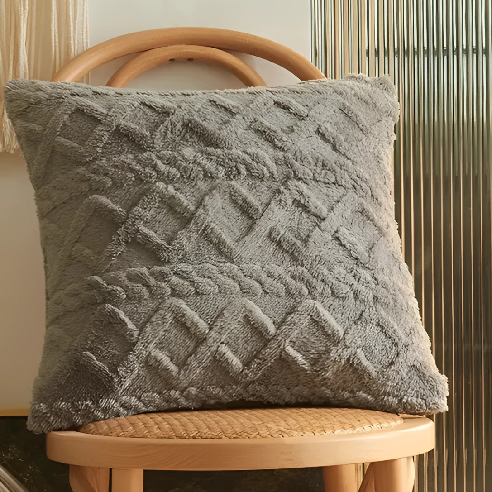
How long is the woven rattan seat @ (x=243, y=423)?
about 31.6 cm

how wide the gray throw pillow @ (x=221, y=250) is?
about 42.0 cm

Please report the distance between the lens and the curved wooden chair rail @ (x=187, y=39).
about 122.3 cm

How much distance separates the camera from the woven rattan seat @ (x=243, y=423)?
about 82.2 cm

